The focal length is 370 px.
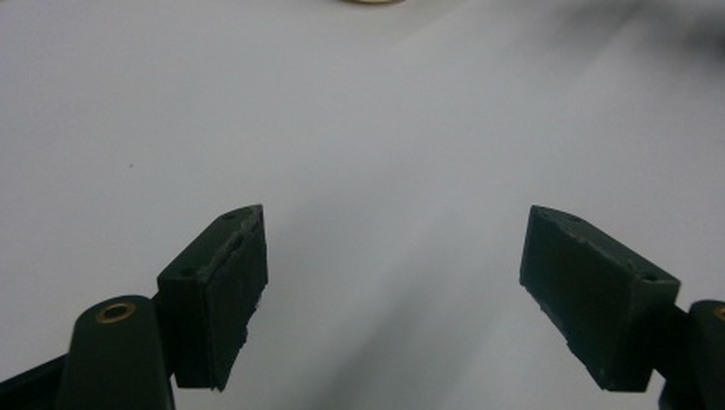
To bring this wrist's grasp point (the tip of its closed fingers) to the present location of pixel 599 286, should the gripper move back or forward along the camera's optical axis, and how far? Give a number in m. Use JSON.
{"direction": "back", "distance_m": 0.040}

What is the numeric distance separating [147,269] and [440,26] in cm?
26.9

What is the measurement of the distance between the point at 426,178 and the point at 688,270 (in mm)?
142

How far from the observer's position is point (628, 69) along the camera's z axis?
28.3 cm

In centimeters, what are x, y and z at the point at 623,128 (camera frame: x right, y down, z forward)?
(17.4, -5.1, 24.6)

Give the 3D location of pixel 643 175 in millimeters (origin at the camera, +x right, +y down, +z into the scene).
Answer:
(171, -19, 225)

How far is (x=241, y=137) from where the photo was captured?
0.220 meters

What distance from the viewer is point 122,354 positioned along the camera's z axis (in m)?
0.055

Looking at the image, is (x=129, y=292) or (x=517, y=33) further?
(x=517, y=33)

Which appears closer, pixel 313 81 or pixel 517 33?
pixel 313 81

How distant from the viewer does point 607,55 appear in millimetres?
291

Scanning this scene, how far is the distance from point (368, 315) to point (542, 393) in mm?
79

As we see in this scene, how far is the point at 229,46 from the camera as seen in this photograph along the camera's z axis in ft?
0.874

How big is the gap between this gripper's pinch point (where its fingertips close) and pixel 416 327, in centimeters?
7.1

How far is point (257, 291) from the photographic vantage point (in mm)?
91

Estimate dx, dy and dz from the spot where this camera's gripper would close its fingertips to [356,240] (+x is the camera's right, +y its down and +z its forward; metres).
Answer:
(-0.013, 0.010, 0.073)

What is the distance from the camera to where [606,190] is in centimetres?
21.6

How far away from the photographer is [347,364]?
154mm

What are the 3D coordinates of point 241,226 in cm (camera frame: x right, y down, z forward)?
(-2.8, 0.5, 8.6)

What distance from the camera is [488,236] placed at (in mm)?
193

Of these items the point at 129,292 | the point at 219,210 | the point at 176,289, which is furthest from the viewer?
the point at 219,210

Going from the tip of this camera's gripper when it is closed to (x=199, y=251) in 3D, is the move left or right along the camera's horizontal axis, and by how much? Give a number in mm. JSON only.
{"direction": "left", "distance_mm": 42}

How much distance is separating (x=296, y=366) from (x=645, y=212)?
0.206 metres

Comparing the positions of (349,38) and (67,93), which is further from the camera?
(349,38)

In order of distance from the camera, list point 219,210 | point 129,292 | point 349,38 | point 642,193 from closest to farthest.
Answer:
1. point 129,292
2. point 219,210
3. point 642,193
4. point 349,38

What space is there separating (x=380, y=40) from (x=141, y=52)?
17.1cm

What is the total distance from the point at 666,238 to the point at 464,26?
20.9 centimetres
